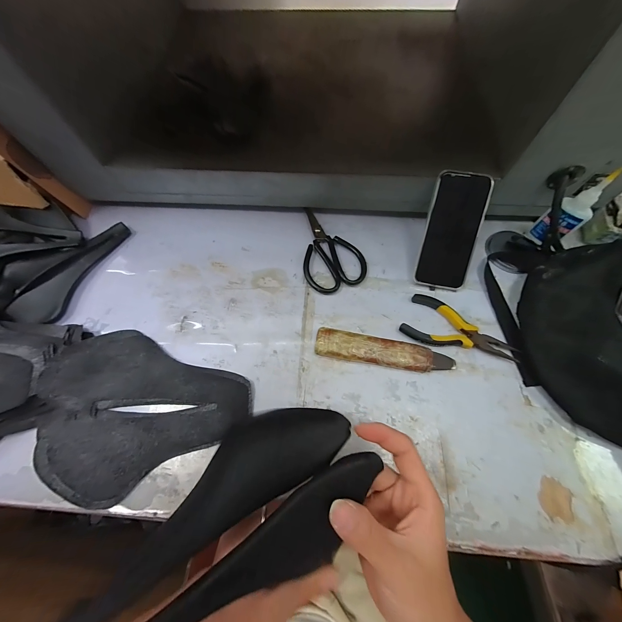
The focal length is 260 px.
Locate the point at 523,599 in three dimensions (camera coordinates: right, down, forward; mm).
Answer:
(654, 889, 816)

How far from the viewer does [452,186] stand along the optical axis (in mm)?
381

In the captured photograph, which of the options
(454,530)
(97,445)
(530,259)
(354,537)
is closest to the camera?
(354,537)

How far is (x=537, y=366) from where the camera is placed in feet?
1.160

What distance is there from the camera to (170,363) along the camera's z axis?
1.230 ft

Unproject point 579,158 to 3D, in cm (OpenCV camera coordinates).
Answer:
(36.3, -20.5, 35.7)

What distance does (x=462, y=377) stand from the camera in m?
0.362

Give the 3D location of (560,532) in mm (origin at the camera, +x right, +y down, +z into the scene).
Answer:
(276, 244, 292)

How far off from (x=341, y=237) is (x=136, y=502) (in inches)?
18.19

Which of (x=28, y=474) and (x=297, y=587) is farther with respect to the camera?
(x=28, y=474)

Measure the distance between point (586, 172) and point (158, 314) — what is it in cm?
65.2

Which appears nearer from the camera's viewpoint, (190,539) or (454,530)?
(190,539)

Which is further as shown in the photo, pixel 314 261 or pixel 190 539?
pixel 314 261

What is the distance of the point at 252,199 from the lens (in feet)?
1.467

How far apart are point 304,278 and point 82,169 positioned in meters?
0.387

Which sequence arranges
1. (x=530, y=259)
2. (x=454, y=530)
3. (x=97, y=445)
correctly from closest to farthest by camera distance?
(x=454, y=530), (x=97, y=445), (x=530, y=259)

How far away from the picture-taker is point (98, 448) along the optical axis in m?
0.329

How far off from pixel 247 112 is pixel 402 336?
1.498 feet

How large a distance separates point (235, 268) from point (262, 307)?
0.291 feet

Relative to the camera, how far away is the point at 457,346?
0.379 m

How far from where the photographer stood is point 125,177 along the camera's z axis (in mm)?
427

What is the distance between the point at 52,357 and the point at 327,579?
40.5 centimetres

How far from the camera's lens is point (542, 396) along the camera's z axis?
1.144 ft
